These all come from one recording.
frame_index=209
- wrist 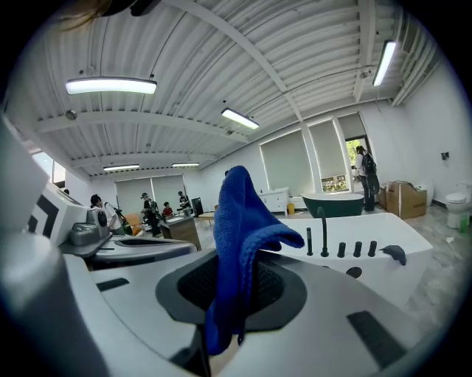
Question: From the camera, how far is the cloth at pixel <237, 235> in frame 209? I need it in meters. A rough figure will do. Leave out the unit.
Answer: 0.1

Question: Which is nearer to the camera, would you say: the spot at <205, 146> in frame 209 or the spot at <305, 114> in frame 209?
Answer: spot at <305, 114> in frame 209

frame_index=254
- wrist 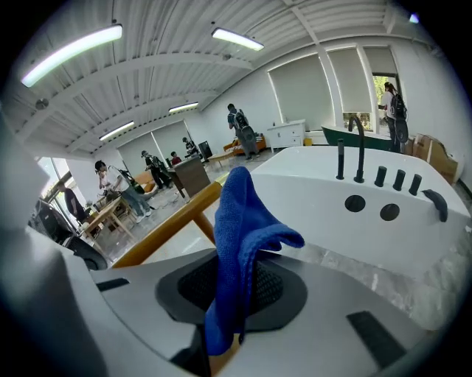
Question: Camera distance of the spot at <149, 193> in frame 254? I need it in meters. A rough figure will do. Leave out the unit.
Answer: 3.5

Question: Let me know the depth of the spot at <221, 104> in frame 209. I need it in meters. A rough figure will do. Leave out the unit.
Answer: 2.0

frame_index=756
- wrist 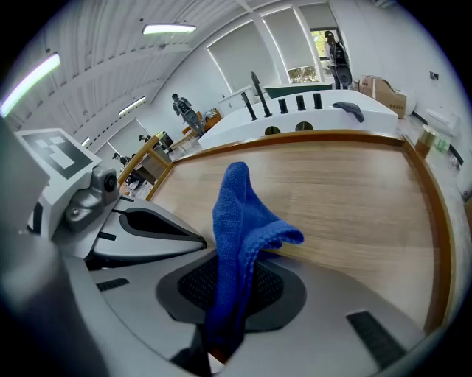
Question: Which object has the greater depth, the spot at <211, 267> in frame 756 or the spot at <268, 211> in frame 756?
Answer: spot at <268, 211> in frame 756

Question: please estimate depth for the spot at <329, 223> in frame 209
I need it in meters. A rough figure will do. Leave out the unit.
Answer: 0.9

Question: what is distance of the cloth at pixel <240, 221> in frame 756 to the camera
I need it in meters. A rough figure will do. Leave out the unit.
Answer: 0.1

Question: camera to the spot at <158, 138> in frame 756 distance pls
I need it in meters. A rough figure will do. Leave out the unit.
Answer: 0.4

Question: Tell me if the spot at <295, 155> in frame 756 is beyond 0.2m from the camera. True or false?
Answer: false

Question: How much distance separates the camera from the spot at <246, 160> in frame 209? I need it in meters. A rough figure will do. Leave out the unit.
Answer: 4.2

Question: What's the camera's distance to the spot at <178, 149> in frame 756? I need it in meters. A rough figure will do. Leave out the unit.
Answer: 4.1

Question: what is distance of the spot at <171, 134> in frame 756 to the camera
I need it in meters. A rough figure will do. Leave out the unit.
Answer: 4.8

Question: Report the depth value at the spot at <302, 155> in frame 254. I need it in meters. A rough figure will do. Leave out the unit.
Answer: 0.8

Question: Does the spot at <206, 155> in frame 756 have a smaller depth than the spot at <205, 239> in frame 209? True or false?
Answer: true

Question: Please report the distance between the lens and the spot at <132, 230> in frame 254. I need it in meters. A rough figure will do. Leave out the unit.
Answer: 2.0

